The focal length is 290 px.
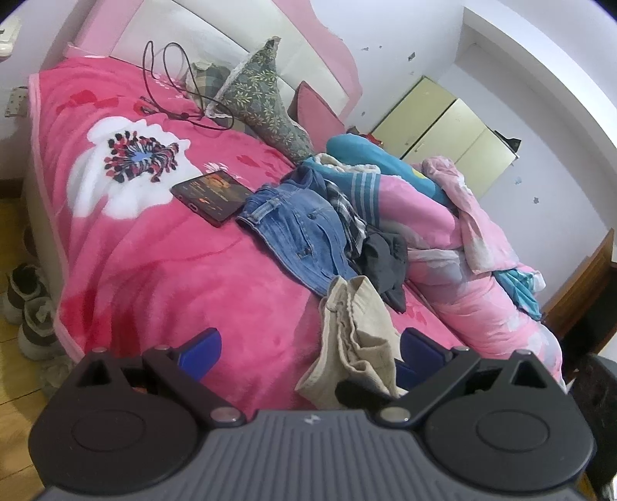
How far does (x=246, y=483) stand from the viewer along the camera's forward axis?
0.040 metres

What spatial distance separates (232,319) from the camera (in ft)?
0.710

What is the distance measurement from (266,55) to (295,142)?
290mm

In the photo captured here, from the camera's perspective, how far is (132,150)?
0.274 m

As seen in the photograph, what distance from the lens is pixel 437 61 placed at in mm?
1952

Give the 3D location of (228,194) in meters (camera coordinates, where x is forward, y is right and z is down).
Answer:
(0.379, -0.113, -0.097)

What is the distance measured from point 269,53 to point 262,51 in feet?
0.066

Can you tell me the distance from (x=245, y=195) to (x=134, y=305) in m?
0.256

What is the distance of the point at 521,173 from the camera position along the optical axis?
2.137 metres

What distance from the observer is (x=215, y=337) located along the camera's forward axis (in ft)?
0.416

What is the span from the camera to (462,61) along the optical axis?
2.152 meters

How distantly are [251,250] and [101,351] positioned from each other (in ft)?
0.800

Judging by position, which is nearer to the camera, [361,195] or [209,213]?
[209,213]

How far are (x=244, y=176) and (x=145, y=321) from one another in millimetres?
385

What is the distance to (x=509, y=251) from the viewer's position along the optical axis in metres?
0.878

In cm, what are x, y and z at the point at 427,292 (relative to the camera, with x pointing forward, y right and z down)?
(79.1, 34.2, 8.2)

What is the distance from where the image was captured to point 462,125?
194.4 cm

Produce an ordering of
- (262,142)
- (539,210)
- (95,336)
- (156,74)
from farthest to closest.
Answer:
(539,210), (262,142), (156,74), (95,336)

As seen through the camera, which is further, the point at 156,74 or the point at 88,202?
the point at 156,74

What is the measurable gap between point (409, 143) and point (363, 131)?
39.2cm

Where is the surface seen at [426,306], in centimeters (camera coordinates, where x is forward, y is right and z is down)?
(77.9, 33.5, 12.3)

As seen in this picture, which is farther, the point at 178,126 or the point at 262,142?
the point at 262,142

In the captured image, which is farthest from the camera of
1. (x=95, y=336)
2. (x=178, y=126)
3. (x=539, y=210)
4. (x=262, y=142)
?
(x=539, y=210)
